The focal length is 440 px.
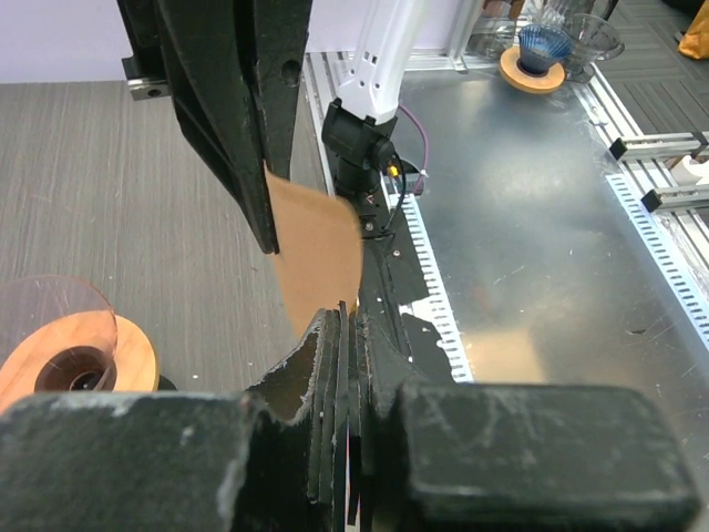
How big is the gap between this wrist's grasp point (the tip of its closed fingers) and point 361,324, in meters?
0.026

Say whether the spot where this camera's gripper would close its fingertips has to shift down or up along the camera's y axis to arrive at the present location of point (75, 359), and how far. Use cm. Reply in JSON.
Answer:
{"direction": "down", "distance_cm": 5.7}

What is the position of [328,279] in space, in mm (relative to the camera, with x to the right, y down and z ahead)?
(-11, 4, 170)

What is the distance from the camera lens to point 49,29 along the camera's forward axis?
0.651 meters

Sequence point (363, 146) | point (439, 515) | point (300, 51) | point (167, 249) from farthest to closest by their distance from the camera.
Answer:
point (167, 249), point (363, 146), point (300, 51), point (439, 515)

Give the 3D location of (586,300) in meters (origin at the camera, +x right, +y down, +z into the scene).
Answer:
(0.318, 0.045, 0.596)

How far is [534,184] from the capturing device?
0.693 m

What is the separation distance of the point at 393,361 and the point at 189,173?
24.11 inches

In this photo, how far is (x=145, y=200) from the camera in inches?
23.64

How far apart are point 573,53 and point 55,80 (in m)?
0.895

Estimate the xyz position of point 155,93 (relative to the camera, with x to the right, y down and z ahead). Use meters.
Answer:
(-0.092, -0.080, 0.197)

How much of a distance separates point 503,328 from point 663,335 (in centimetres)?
22.7

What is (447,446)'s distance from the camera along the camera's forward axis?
0.104 feet

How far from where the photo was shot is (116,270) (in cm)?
54.3

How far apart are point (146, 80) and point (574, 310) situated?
0.571 m

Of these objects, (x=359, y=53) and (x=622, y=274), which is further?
(x=622, y=274)

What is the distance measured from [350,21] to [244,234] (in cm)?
44.7

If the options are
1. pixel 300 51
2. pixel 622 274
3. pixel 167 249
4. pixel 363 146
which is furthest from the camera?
pixel 622 274

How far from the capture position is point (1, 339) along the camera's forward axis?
31.9cm

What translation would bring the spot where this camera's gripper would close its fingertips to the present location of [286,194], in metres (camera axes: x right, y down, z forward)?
(-0.024, -0.048, 0.024)

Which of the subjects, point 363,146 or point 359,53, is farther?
point 363,146

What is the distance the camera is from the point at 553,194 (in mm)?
686

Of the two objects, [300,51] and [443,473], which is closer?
[443,473]

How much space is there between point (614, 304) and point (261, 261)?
48.6 cm

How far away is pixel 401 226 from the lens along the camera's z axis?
0.622 metres

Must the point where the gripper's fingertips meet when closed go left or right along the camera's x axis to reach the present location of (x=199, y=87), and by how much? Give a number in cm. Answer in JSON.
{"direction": "left", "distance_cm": 5.2}

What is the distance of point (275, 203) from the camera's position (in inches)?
7.36
